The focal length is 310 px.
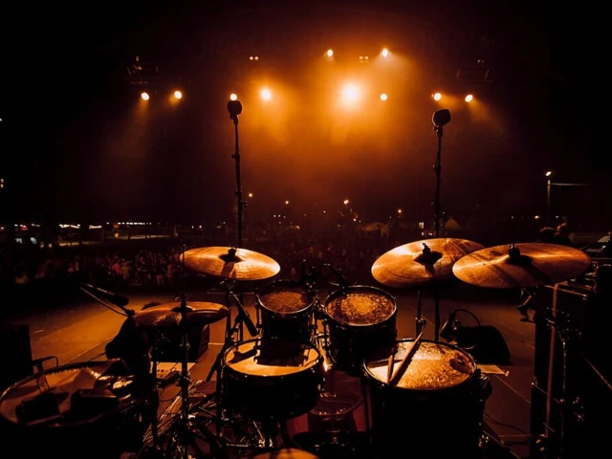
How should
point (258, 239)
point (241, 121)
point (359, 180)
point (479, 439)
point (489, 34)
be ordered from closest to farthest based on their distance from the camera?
point (479, 439) → point (489, 34) → point (241, 121) → point (359, 180) → point (258, 239)

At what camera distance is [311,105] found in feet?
33.1

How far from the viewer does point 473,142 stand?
12169mm

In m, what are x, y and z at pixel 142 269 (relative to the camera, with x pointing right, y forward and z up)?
(-6.07, 11.60, -1.47)

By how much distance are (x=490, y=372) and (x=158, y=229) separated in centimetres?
5049

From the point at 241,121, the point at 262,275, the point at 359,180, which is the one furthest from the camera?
the point at 359,180

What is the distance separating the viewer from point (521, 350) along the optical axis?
5278 millimetres

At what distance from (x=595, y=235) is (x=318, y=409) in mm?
30050

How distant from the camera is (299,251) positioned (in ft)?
46.6

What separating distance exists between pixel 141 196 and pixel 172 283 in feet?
29.1

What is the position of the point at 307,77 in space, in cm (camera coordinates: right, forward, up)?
(5, 910, 445)

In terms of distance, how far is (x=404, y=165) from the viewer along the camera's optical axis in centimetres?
1412

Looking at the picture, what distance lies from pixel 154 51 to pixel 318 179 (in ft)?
35.8

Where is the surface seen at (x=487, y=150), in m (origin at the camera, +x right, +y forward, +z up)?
(7.52, 12.68, 3.27)

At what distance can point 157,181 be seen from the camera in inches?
659

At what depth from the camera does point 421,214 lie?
20.7 meters

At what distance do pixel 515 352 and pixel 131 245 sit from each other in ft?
109

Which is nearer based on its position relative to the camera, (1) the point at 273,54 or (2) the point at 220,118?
(1) the point at 273,54

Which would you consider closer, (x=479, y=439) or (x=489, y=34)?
(x=479, y=439)

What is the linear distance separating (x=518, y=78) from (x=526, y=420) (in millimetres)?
8917

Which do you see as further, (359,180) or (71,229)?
(71,229)

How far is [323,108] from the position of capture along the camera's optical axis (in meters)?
10.2

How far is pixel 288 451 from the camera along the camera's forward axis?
1750mm
